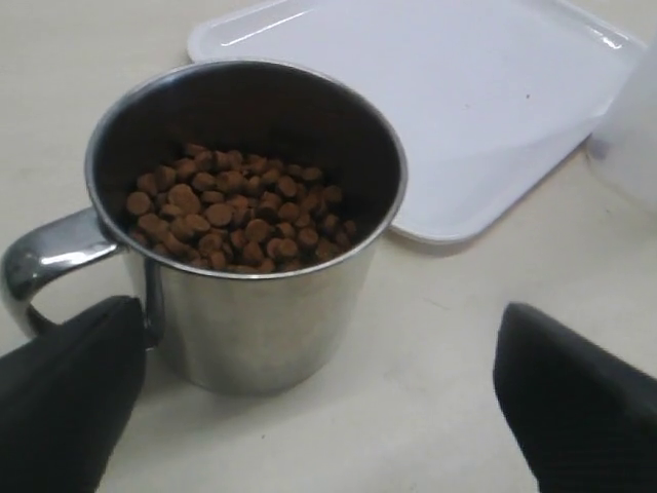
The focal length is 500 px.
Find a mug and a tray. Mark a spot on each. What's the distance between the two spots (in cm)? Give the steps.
Mug: at (252, 334), depth: about 13.4 cm
Tray: at (491, 89), depth: about 29.8 cm
Difference in the image plane: about 15.8 cm
Depth difference = 29.8 - 13.4 = 16.4 cm
Straight-line distance = sqrt(difference in the image plane^2 + depth difference^2) = sqrt(15.8^2 + 16.4^2) = 22.8 cm
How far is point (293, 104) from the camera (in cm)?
16.5
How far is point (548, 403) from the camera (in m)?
0.098
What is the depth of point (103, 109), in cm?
24.8
